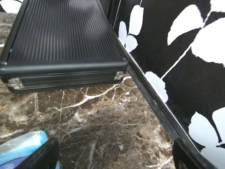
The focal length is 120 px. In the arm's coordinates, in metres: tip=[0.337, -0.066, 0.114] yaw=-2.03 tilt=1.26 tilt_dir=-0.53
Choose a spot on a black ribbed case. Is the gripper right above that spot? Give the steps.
Black ribbed case: at (61, 33)
Spot straight below the gripper: (97, 167)
Gap right in the picture: about -0.105 m
Gap up in the picture: about 0.189 m
Picture right, in the arm's axes = (cos(yaw), sin(yaw)) = (cos(-2.03), sin(-2.03)) = (-0.443, -0.896)
Picture up, in the arm's axes = (-sin(yaw), cos(yaw)) = (0.896, -0.443)
Move = gap right * picture right + gap up * picture up = -0.105 * (-0.443, -0.896) + 0.189 * (0.896, -0.443) = (0.216, 0.010) m
Target = tip + move = (0.337, -0.066) + (0.216, 0.010) = (0.553, -0.056) m
Distance to move = sqrt(0.216^2 + 0.010^2) = 0.216 m
Lined up (within 0.02 m)? 0.216 >= 0.02, so no
